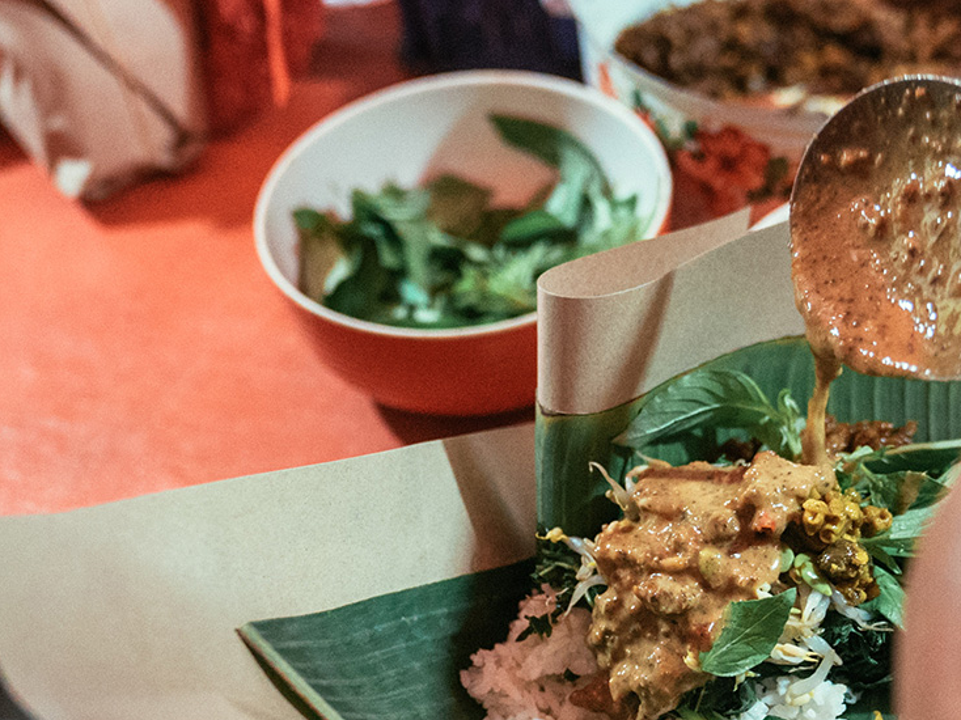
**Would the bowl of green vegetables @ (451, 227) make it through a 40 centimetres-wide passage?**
yes

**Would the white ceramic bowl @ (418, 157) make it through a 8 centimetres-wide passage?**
no

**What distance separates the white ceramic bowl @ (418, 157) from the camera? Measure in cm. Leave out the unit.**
59.2

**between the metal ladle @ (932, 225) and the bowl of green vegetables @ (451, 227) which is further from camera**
bowl of green vegetables

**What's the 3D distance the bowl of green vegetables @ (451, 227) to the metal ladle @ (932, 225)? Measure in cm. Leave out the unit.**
22.1

